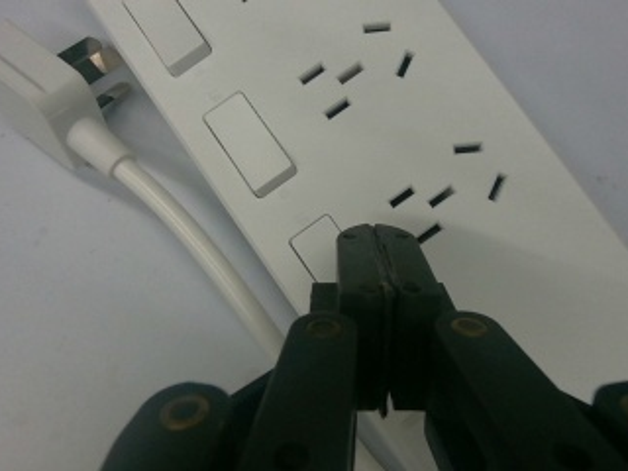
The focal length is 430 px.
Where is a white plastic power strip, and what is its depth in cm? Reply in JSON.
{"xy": [342, 112], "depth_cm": 12.2}
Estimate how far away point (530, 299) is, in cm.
11.7
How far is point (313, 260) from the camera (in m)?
0.119
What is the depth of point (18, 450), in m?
0.142
